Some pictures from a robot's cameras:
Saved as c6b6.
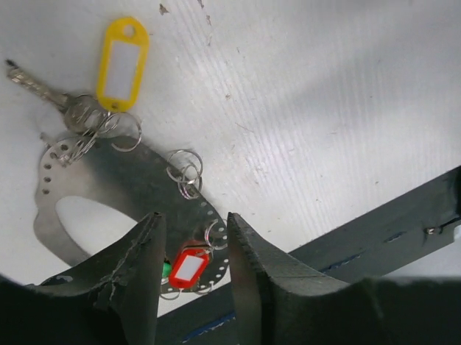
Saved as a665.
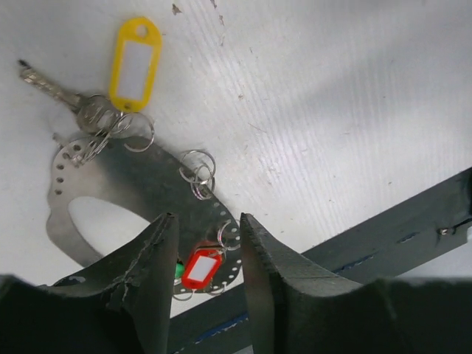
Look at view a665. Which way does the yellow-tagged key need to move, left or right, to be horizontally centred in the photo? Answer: Right.
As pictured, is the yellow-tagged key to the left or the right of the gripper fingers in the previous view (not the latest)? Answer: Left.
